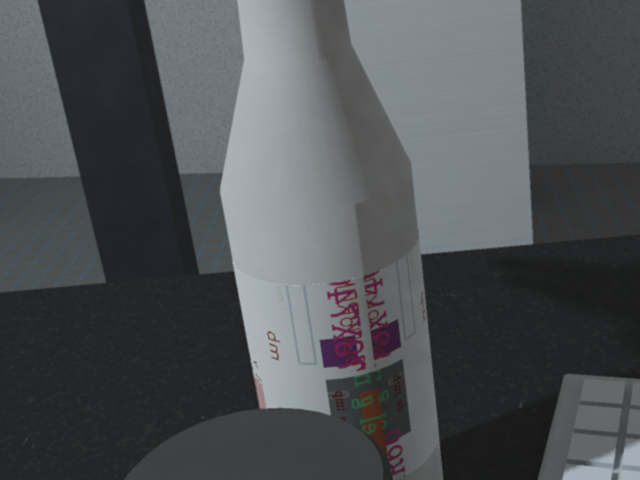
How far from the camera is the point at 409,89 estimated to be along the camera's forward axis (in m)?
1.477

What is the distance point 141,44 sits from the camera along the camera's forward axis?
1.472 metres

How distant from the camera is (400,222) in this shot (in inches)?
11.49

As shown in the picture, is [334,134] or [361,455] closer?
[361,455]

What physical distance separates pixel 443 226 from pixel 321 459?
4.411ft

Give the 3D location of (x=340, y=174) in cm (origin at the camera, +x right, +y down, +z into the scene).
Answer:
(0.6, -1.9, 27.8)

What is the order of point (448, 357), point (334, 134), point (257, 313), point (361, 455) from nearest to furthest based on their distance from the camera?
point (361, 455) → point (334, 134) → point (257, 313) → point (448, 357)

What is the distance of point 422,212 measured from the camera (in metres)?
1.556

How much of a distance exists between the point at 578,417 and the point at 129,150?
1.223 meters

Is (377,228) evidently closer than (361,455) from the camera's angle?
No

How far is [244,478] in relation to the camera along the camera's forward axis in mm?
233

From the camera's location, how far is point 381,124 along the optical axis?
0.288 metres

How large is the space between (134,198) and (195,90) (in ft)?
4.556

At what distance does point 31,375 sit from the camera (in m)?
0.498

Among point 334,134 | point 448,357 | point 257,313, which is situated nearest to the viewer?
point 334,134

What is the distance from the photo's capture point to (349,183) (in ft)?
0.913

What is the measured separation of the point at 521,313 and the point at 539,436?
0.104m

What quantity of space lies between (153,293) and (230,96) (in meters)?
2.337

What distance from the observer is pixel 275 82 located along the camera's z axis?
0.277m

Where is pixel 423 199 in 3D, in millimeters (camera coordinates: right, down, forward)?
(164, -64, 1547)

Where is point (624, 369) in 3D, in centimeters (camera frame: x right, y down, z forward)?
(13.4, 5.7, 43.2)

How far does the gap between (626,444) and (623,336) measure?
0.110m
